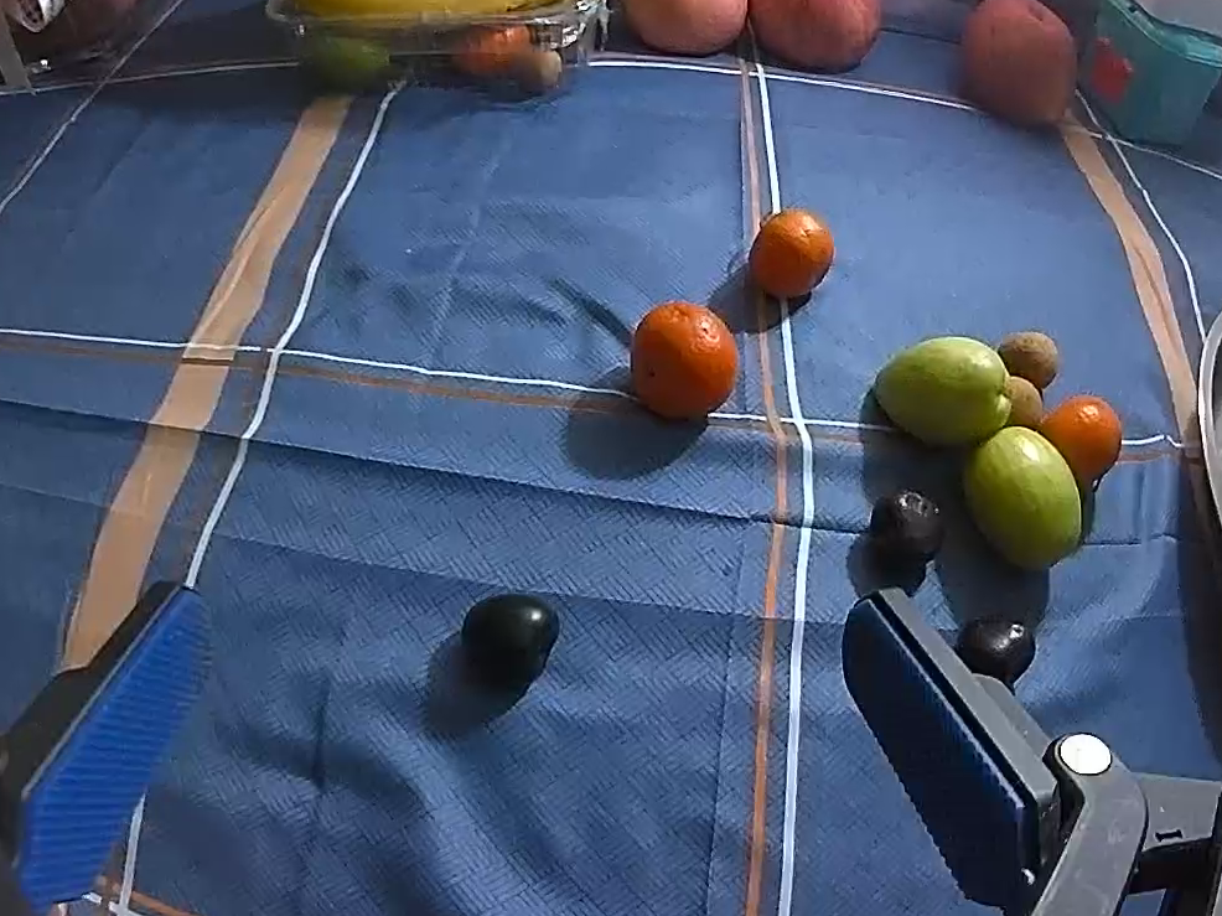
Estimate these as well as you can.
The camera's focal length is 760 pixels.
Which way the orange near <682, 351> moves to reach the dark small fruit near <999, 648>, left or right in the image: right.
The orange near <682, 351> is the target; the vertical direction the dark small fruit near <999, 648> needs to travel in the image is up.
